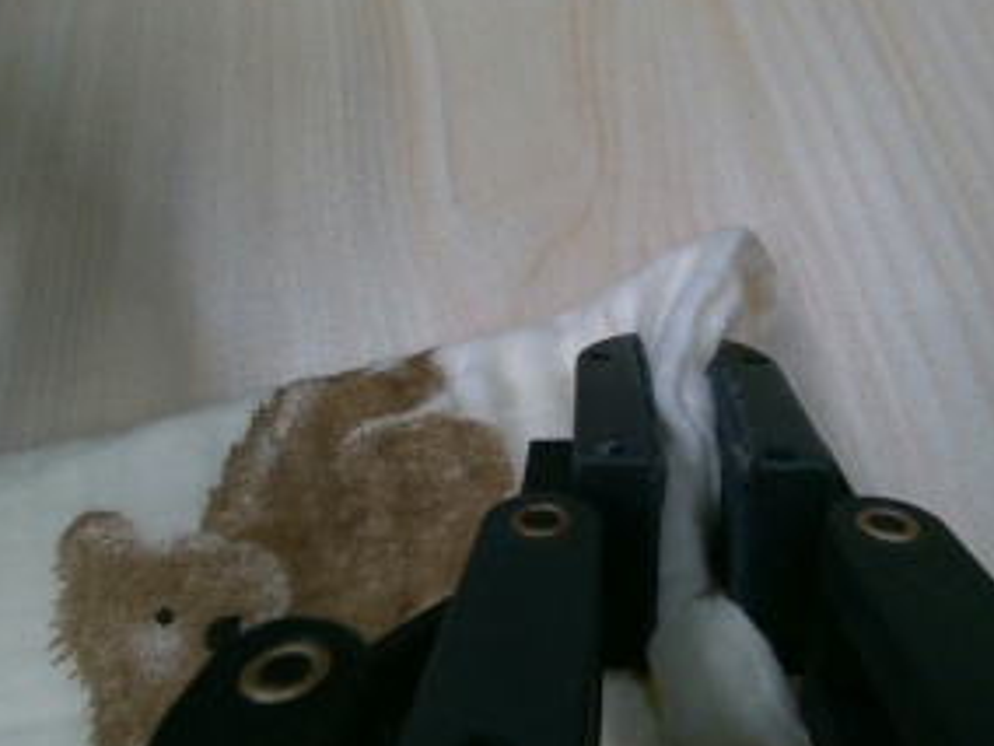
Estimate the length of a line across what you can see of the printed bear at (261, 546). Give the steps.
True span: about 5.6 cm
Endpoints: (60, 646), (493, 432)
Span in the image = sqrt((493 - 60)^2 + (646 - 432)^2) = 483 px
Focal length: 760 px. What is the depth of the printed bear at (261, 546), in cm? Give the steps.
Depth = focal length * true span / span in the image = 760 * 5.6 / 483 = 8.8 cm
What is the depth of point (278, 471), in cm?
9.3
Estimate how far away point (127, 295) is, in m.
0.14
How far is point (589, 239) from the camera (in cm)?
13.3
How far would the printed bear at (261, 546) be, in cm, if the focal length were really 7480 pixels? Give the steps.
Depth = focal length * true span / span in the image = 7480 * 5.6 / 483 = 86.7 cm
